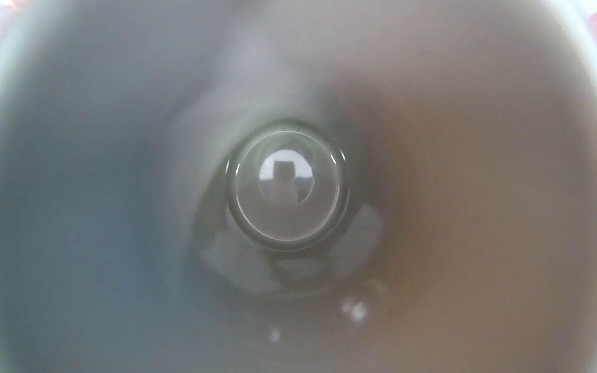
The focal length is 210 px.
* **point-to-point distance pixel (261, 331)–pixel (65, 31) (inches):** 3.8
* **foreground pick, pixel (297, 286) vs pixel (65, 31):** pixel (65, 31)
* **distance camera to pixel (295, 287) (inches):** 3.3
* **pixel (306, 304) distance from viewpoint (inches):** 3.1
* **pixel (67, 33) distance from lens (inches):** 2.1
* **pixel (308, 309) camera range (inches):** 3.0
